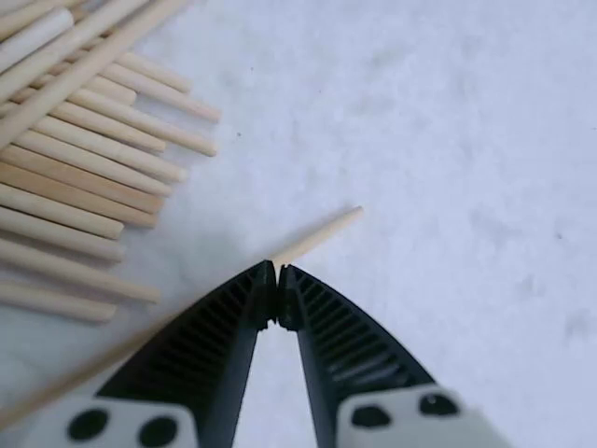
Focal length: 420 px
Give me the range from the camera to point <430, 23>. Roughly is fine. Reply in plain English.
I'd estimate 16cm.
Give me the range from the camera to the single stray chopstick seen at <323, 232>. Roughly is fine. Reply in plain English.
I'd estimate 14cm.
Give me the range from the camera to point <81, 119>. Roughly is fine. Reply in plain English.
I'd estimate 12cm.
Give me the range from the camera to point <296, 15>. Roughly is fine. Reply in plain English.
I'd estimate 15cm.
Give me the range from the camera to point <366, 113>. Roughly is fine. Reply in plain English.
I'd estimate 15cm.
